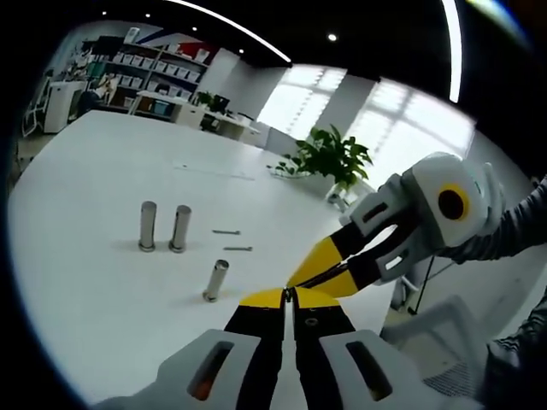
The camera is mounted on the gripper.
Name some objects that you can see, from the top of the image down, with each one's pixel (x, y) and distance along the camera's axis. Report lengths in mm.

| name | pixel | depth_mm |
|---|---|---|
| white storage bin | [182, 73] | 3073 |
| white storage bin | [192, 76] | 3309 |
| white storage bin | [173, 90] | 3235 |
| white chair | [189, 115] | 2176 |
| white desk | [232, 128] | 3189 |
| white chair | [279, 143] | 1465 |
| green potted plant | [341, 161] | 841 |

